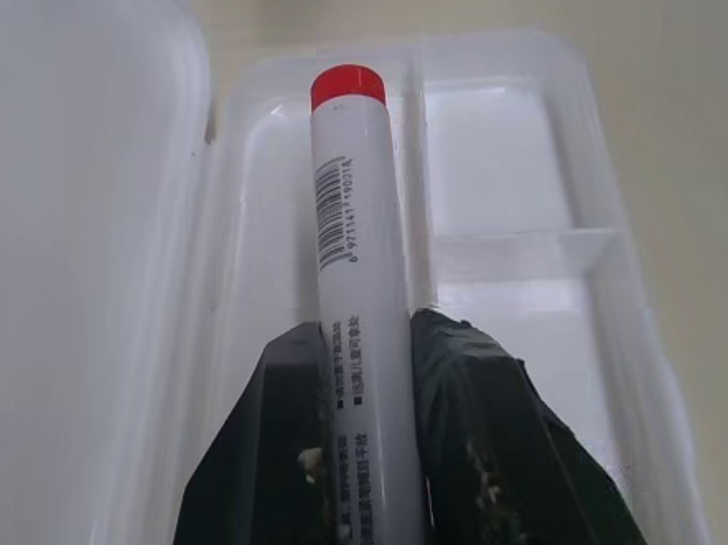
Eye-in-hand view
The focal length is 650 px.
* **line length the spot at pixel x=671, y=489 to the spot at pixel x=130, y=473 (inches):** 4
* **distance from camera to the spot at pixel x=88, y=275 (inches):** 5
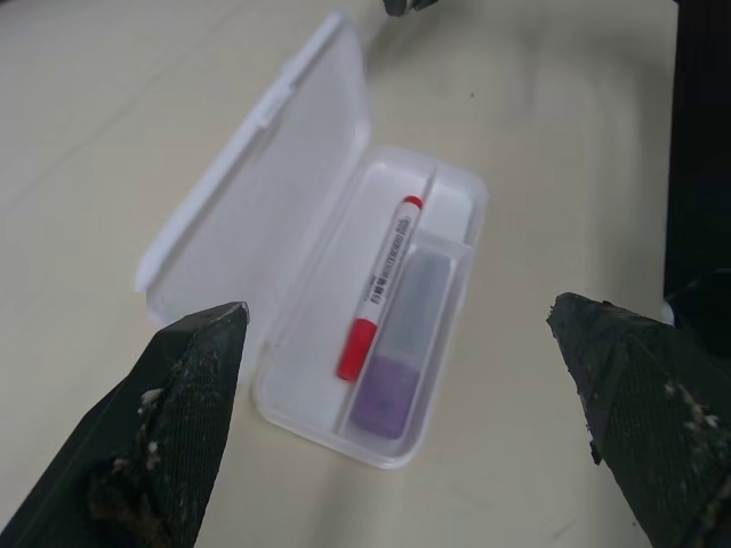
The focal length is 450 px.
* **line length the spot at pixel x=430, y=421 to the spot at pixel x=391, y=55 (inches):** 12
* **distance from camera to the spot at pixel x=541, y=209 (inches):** 12
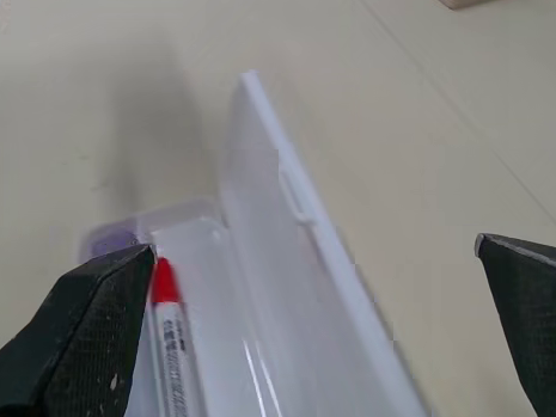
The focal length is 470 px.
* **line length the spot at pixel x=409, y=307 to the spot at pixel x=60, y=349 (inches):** 8
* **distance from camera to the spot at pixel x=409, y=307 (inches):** 9
